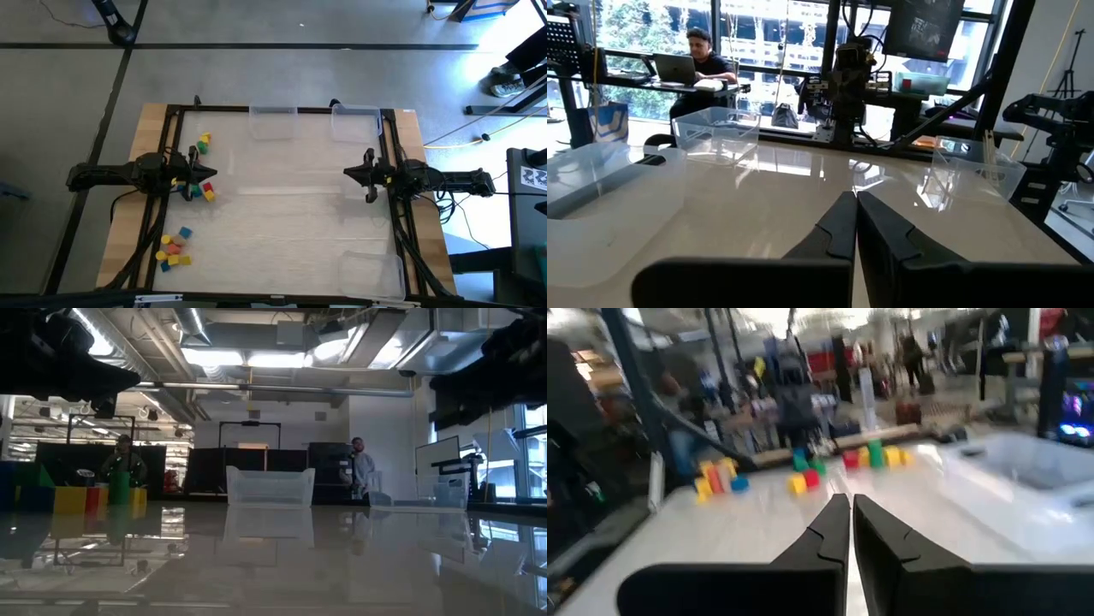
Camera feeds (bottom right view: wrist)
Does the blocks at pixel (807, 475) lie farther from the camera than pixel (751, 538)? Yes
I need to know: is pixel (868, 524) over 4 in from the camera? No
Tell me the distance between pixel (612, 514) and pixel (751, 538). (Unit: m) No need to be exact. 0.42 m
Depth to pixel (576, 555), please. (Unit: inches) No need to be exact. 19 in
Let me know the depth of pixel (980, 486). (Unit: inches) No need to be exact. 19 in
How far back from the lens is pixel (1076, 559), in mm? 305 mm
